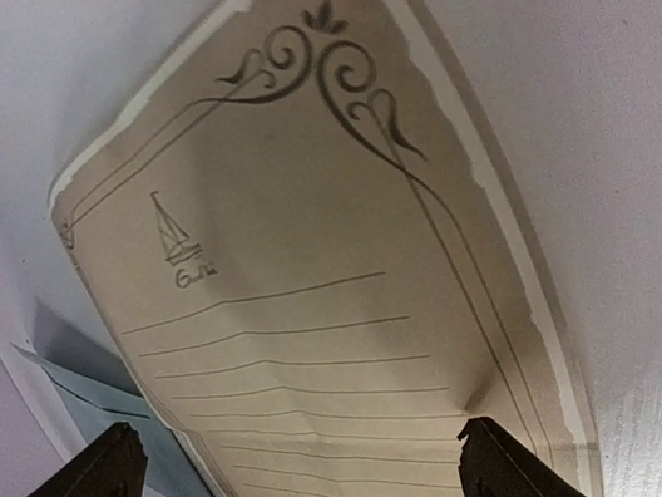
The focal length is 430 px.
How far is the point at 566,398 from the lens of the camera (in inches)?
3.65

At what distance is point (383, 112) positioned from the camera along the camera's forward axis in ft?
0.289

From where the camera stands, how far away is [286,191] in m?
0.109

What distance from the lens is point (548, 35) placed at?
65 mm

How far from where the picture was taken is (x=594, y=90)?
0.215 ft

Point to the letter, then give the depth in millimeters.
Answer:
(314, 293), 119 millimeters

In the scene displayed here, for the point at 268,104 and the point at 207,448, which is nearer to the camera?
the point at 268,104

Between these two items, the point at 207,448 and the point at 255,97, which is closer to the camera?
the point at 255,97

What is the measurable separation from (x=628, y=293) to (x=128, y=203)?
6.24 inches

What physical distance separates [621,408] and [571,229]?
0.163 feet

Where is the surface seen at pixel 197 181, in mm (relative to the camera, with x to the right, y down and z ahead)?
(-40, -20, 125)

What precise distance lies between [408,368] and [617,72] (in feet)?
0.288

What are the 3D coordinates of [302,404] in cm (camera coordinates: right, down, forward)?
(-0.9, 5.5, 14.4)

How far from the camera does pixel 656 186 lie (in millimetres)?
66

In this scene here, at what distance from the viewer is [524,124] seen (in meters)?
0.075

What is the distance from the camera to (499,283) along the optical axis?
91 mm

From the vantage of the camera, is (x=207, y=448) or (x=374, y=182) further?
(x=207, y=448)

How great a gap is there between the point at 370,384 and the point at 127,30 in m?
0.134
